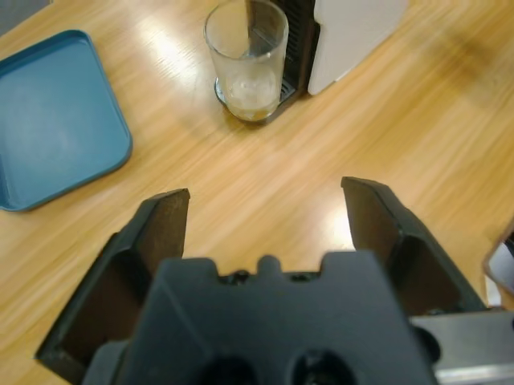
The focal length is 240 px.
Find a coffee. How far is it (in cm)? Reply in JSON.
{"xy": [250, 94], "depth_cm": 23.7}
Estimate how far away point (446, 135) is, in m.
0.294
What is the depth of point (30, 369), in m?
0.228
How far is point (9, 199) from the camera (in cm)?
27.3
